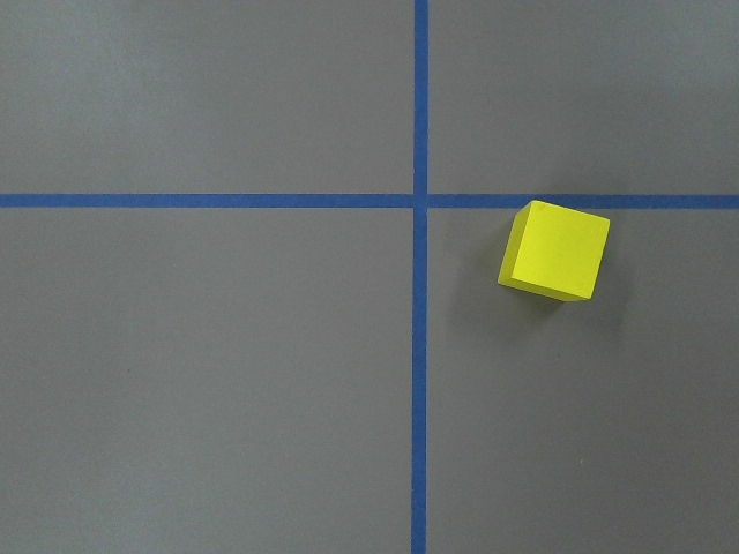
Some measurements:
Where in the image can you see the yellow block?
(554, 251)
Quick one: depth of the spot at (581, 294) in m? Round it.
0.32
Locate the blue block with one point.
can't see any blue block
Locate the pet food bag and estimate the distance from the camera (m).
not in view
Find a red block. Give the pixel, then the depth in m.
not in the image
